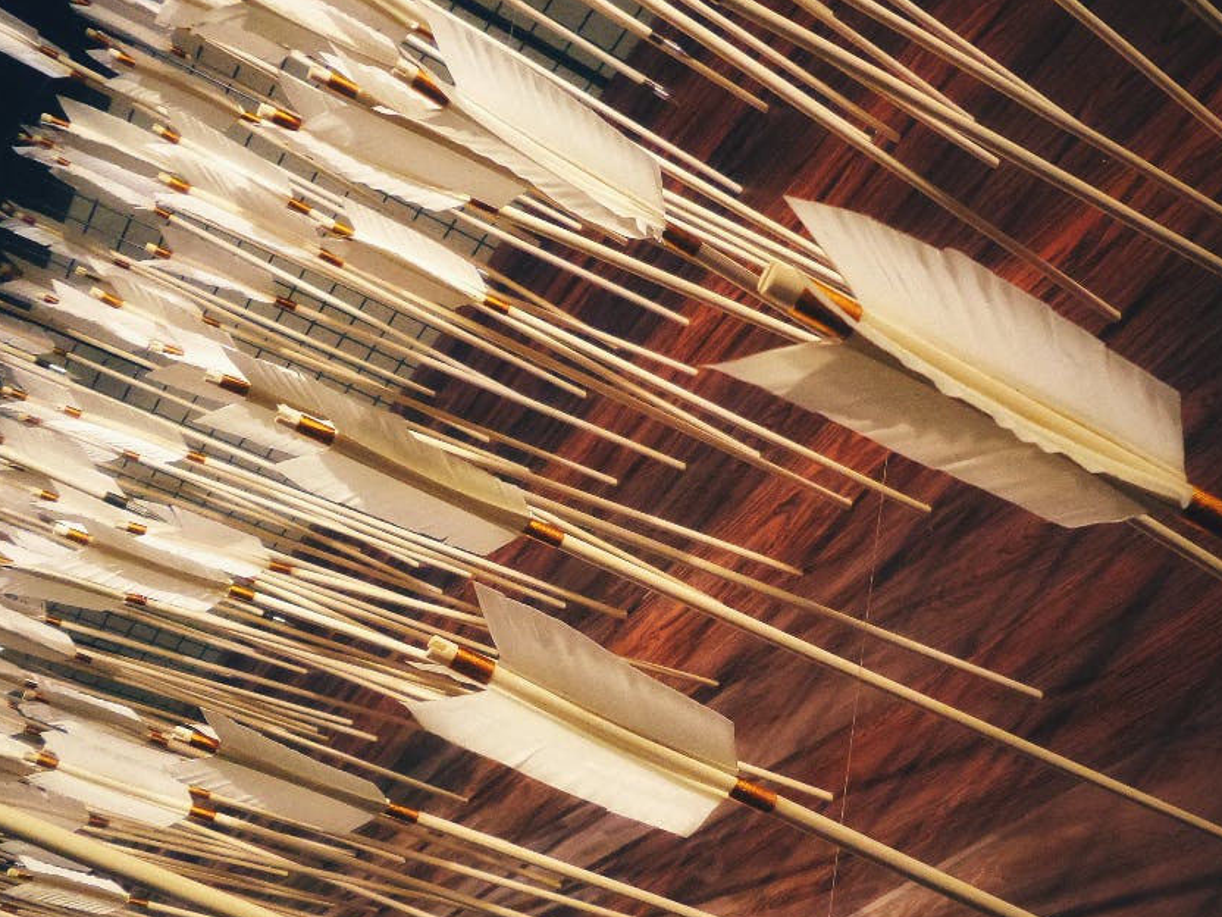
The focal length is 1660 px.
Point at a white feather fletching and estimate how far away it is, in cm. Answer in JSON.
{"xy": [928, 429], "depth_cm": 63.1}
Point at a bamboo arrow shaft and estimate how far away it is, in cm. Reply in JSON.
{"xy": [880, 678], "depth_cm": 77.9}
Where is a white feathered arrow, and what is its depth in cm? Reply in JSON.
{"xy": [503, 520], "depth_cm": 80.7}
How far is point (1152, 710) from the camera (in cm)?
94.4
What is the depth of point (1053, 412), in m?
0.631
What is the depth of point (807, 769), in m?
1.152
